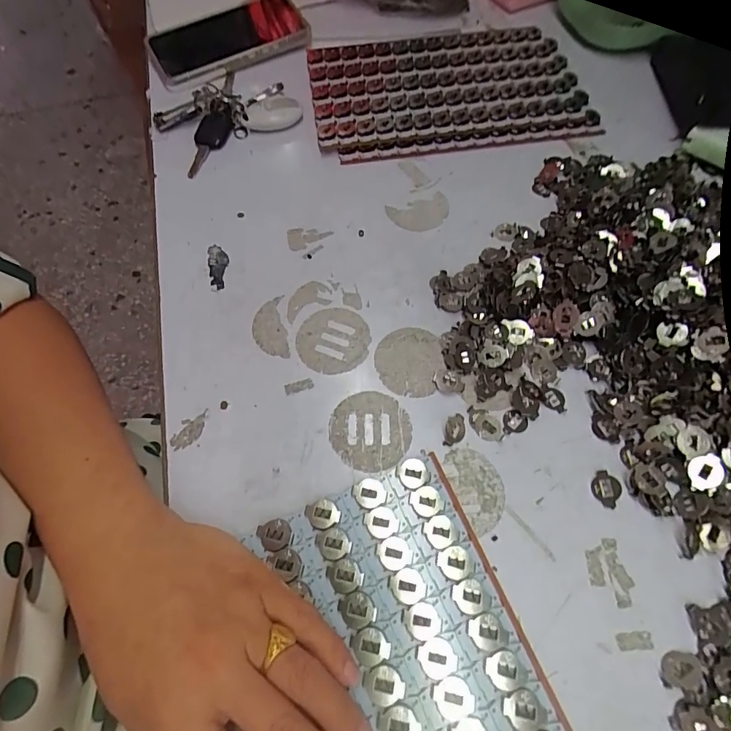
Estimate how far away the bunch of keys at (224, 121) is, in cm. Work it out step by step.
Edges: (187, 173), (302, 114)
Actual span ~ 12.5 cm
Span in pixels = sqrt((302 - 187)**2 + (173 - 114)**2) = 129 px
Focal length ~ 430 px
Distance from the camera = focal length * actual span / span in pixels = 430 * 12.5 / 129 = 41.7 cm
